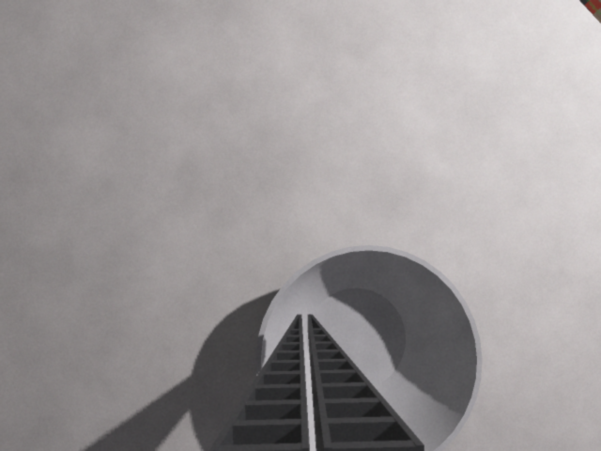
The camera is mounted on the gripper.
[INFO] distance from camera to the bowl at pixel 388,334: 0.213 m.
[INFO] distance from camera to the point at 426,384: 0.198 m.
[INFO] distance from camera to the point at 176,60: 0.225 m.
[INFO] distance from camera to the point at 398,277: 0.201 m.
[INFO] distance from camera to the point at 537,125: 0.228 m.
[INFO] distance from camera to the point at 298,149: 0.223 m.
